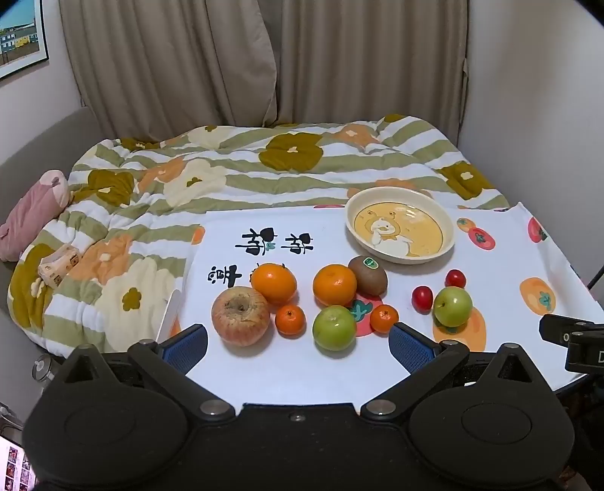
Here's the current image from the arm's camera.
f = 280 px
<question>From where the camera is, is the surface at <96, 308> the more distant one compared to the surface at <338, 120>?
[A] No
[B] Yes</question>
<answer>A</answer>
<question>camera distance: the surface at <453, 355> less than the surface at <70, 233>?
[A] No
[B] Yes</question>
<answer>B</answer>
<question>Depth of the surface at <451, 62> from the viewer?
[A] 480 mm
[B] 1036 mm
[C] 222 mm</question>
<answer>B</answer>
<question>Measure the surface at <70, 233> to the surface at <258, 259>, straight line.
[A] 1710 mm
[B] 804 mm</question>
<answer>B</answer>
